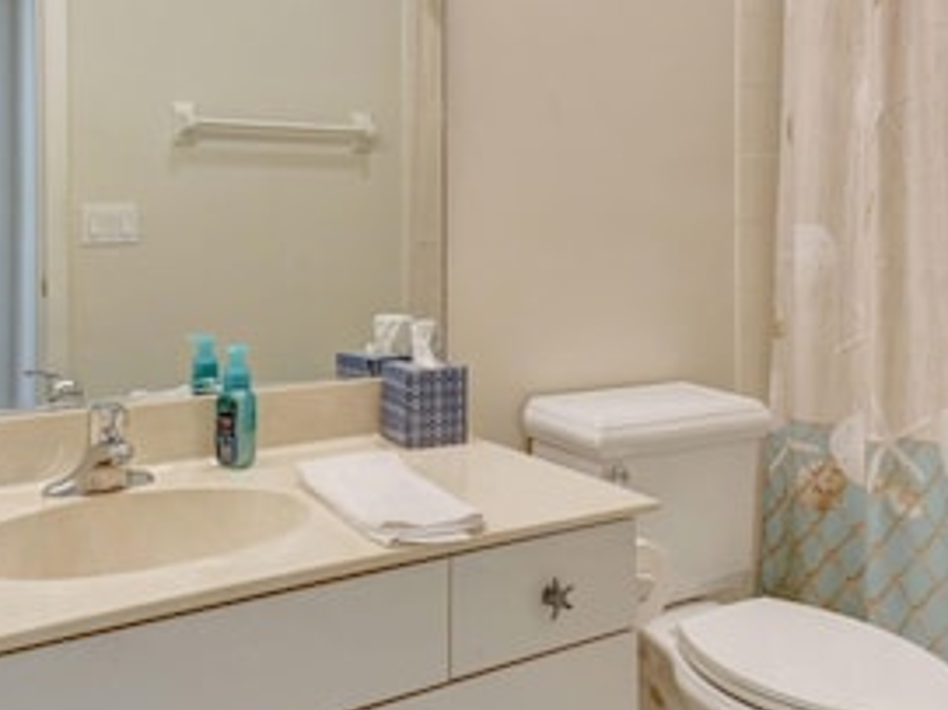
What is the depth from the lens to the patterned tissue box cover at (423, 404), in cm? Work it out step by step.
Opposite edges: (378, 404), (468, 404)
Real span across the line of sight ≈ 14.2 cm
Apparent span = 468 − 378 = 90 px
Focal length ≈ 990 px
Depth = focal length × real span / apparent span = 990 × 14.2 / 90 = 156.2 cm
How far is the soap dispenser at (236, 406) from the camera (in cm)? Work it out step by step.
Opposite edges: (237, 343), (237, 469)
Real span across the line of sight ≈ 18.3 cm
Apparent span = 469 − 343 = 126 px
Depth = focal length × real span / apparent span = 990 × 18.3 / 126 = 143.8 cm
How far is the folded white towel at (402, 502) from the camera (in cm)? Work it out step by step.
Opposite edges: (298, 466), (484, 530)
Real span across the line of sight ≈ 24.6 cm
Apparent span = √((484 − 298)² + (530 − 466)²) = 197 px
Depth = focal length × real span / apparent span = 990 × 24.6 / 197 = 123.6 cm
